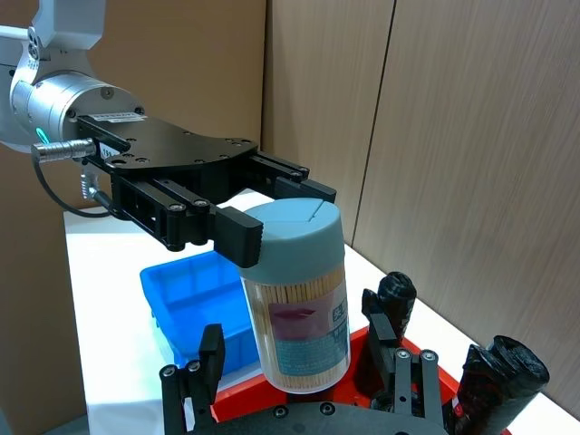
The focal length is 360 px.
Query: If I'm looking through this camera, how far away is point column 565, row 291? Report lengths in centimeters.
Result: 41.6 cm
Query: How much is the distance from point column 501, row 376 to point column 90, row 268? Report lengths in centimeters.
Result: 60.9 cm
Query: How far is point column 202, row 410 from me, looking through this camera? Report lengths in centimeters.
Result: 12.2 cm
Query: How far is point column 372, row 182 from where the picture was taken? Report lengths in centimeters.
Result: 66.0 cm
Query: From the camera, how far is point column 90, row 268? Report lengths in centimeters.
Result: 61.1 cm
